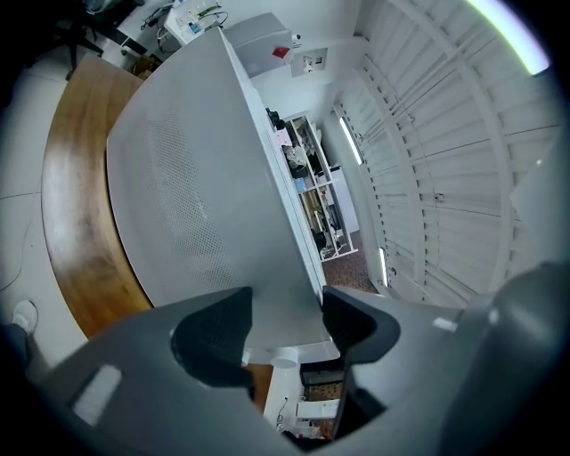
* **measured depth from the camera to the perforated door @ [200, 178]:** 77 millimeters.
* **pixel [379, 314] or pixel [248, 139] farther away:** Pixel [248, 139].
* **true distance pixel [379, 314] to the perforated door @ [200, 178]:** 124 millimeters.
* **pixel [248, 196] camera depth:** 78 millimeters.
